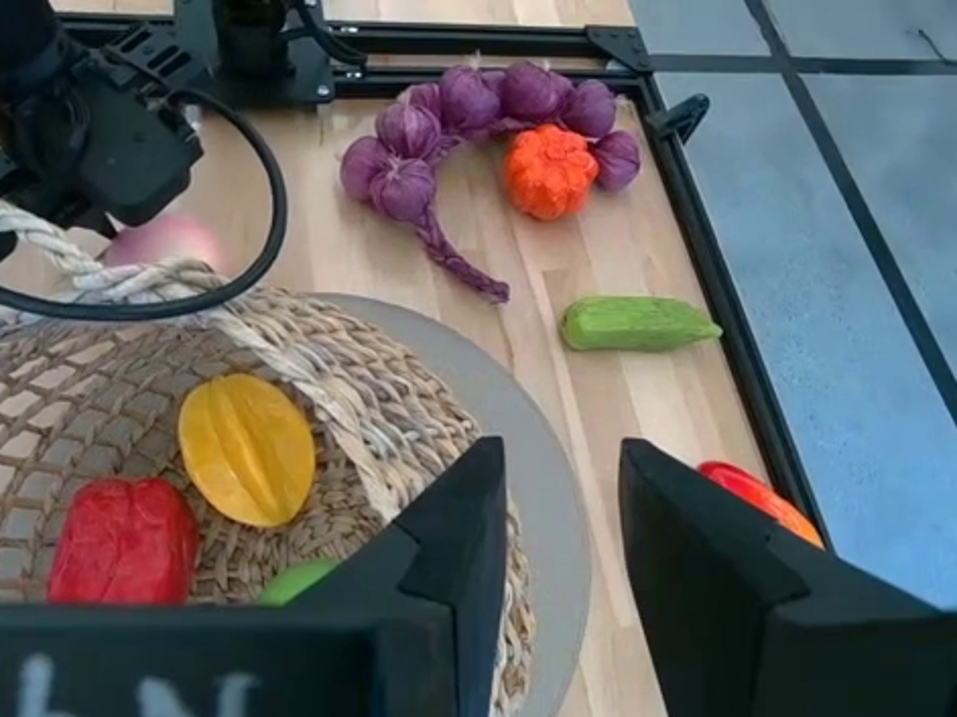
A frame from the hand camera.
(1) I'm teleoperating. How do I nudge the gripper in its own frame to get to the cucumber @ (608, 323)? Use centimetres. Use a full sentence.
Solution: It's 8.2 cm to the right, 9.6 cm down and 39.9 cm forward.
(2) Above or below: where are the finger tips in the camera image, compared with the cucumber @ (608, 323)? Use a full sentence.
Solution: The finger tips appear below the cucumber @ (608, 323) in the camera image.
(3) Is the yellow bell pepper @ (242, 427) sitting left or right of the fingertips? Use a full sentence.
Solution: Aligning the TCP with the yellow bell pepper @ (242, 427) requires a shift to the left.
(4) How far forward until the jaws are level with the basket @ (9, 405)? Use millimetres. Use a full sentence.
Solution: The fingertips would come level with the basket @ (9, 405) after a forward move of 252 mm.
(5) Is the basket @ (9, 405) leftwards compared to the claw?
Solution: Yep
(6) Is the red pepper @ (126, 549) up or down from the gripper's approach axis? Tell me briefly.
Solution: Move the gripper down.
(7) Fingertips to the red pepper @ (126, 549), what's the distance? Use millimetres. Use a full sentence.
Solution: The Euclidean distance from the gripper fingertips to the red pepper @ (126, 549) is 320 mm.
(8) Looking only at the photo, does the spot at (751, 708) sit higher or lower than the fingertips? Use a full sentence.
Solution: The spot at (751, 708) is lower in the photo.
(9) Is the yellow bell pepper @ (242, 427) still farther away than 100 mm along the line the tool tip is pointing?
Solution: Yep
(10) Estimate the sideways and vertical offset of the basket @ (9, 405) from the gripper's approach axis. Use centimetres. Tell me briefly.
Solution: It's 29.2 cm to the left and 10.1 cm down.
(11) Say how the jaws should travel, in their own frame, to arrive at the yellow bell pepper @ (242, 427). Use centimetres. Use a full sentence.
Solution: It's 15.5 cm to the left, 11.4 cm down and 25.0 cm forward in the gripper's frame.
